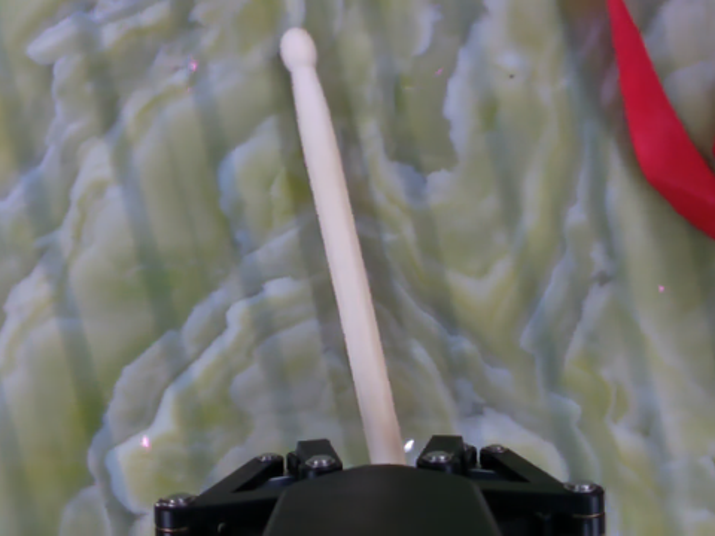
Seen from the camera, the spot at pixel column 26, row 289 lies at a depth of 11.7 inches.
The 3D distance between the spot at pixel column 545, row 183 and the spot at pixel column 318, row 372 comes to 5.2 inches.
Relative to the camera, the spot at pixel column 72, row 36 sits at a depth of 11.6 inches.
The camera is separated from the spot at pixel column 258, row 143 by 11.7 inches.
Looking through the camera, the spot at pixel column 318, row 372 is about 11.8 inches away.
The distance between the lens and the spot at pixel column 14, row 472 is 11.8 inches.
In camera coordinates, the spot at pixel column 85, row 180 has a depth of 11.7 inches.
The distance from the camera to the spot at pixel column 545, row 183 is 11.8 inches.
